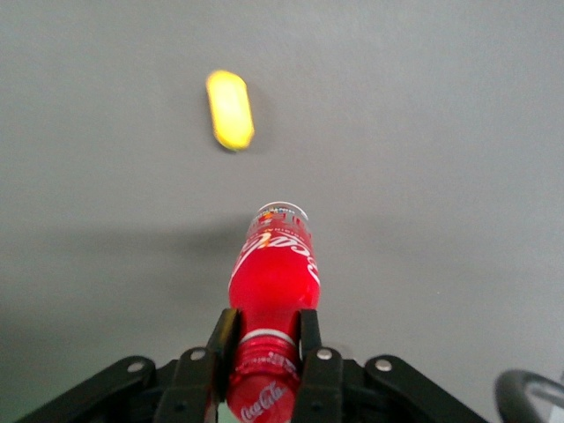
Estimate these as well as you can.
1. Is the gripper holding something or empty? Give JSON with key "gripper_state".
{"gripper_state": "holding something"}
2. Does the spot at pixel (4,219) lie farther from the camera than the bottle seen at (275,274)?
yes
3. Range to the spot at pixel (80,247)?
It's roughly 42.5 cm from the lens.
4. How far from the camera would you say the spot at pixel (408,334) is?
Depth: 51.2 cm.
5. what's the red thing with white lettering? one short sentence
It's a Coca-Cola bottle.
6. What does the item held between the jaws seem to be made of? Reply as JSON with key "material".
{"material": "plastic"}
